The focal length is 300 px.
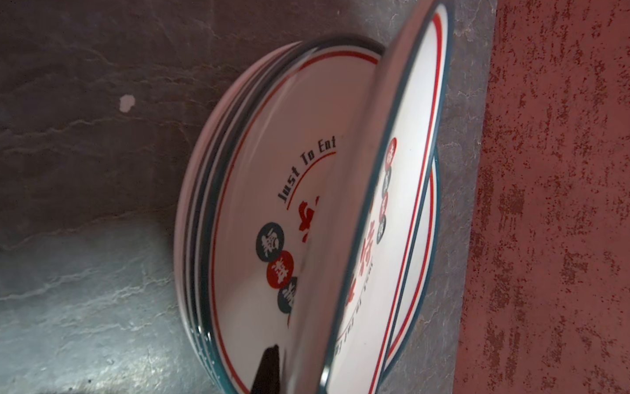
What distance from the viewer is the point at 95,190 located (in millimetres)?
110

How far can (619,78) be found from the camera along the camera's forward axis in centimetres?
40.9

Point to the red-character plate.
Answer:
(412,123)

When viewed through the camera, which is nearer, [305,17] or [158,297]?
[158,297]

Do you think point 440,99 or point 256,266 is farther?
point 440,99

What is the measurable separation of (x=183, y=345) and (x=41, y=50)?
0.13 m

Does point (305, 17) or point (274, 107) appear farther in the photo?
point (305, 17)

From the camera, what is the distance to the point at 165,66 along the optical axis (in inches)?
4.91

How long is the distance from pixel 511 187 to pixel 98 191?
53.6 cm

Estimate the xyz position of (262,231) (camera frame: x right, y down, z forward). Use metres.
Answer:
(-0.026, 0.015, 0.140)

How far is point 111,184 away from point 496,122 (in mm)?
542

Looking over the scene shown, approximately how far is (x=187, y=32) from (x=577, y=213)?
0.52m

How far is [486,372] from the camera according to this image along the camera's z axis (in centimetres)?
50.8

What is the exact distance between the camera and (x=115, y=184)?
115mm

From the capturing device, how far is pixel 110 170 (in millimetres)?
113

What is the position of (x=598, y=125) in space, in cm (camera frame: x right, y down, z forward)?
(36.5, -8.8, 42.2)

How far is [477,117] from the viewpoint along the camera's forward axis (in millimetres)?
421

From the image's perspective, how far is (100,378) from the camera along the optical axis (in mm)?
118
